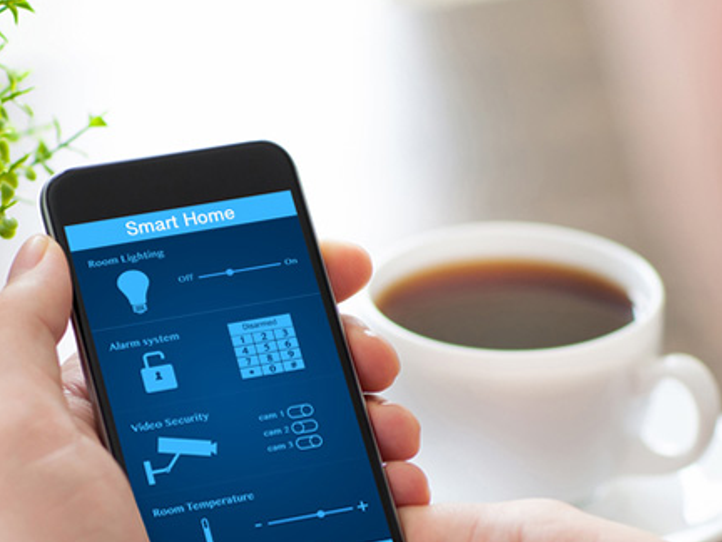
[request] How broad is the white coffee cup?
[reply] Around 88 millimetres
